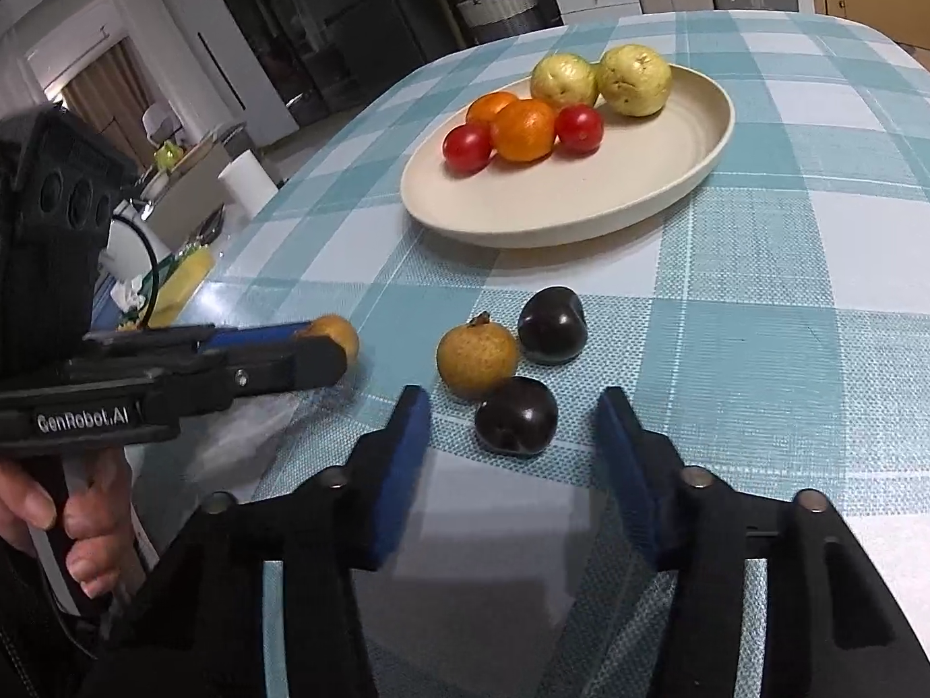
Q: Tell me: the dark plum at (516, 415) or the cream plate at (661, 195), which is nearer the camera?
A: The dark plum.
